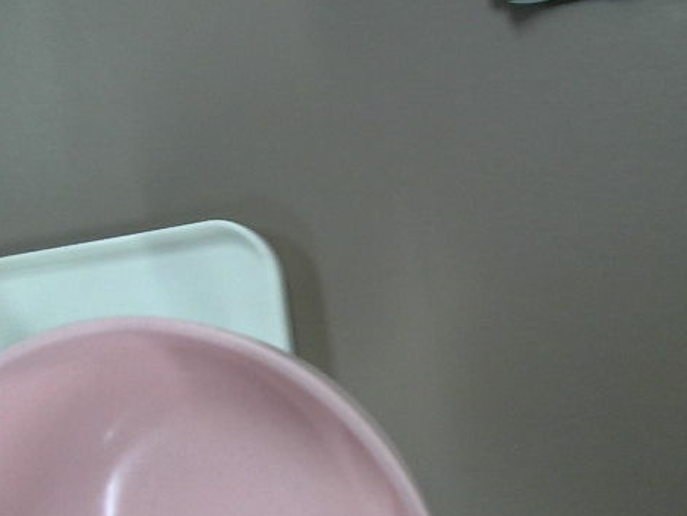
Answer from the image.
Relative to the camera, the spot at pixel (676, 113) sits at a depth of 26.8 centimeters.
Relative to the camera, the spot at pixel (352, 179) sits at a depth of 32.8 centimeters.
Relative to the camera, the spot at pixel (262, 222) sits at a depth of 34.9 centimeters.
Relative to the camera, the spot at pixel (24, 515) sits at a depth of 19.2 centimeters.
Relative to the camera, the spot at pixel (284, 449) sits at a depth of 19.0 centimeters.
